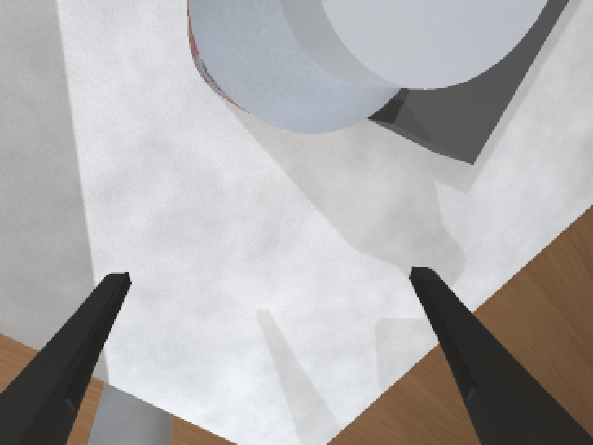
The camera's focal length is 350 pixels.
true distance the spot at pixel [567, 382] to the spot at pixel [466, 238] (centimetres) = 210
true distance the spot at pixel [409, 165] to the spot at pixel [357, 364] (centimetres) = 13
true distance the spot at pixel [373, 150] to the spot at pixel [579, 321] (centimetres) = 192
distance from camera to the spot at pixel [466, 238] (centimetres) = 22
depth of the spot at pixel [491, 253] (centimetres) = 23
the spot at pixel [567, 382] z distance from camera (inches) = 70
